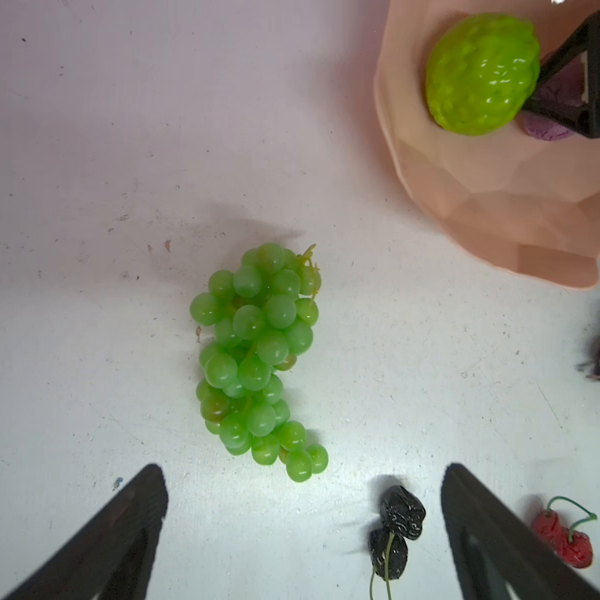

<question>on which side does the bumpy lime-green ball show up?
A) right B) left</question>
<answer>A)</answer>
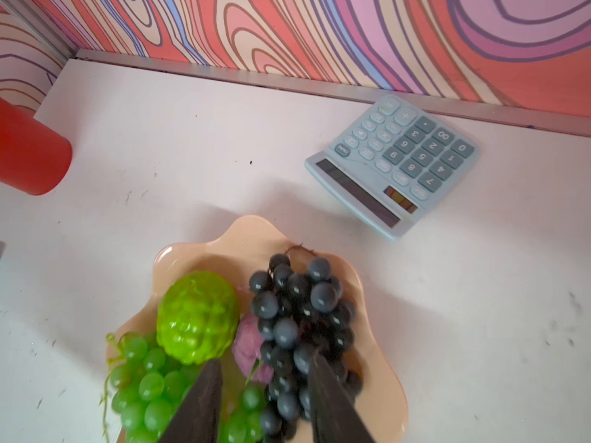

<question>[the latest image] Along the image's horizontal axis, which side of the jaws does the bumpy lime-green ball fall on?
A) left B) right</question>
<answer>A)</answer>
